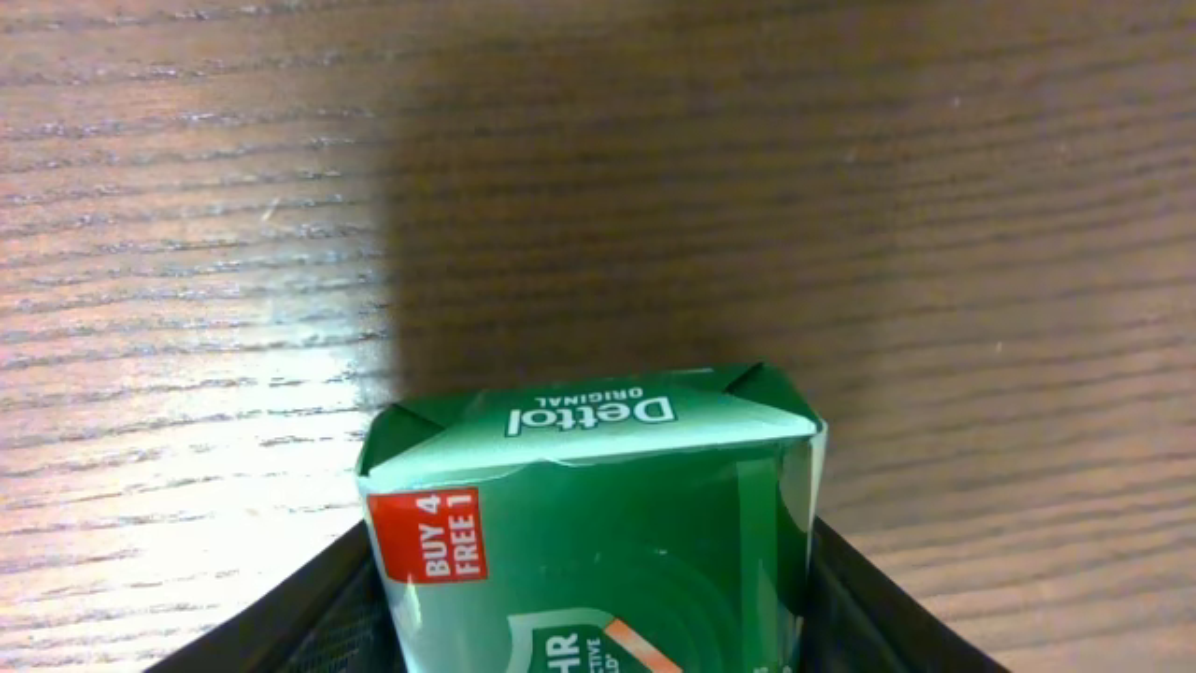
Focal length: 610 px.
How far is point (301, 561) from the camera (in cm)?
9.7
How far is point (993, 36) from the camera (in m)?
0.08
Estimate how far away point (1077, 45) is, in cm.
8.2
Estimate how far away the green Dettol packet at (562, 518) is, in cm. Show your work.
Physical size ≈ 5.0 cm
Edges: (367, 518), (811, 518)
Apparent size = 811 − 367 = 444 px
Distance = focal length × physical size ÷ apparent size = 610 × 5.0 ÷ 444 = 6.9 cm
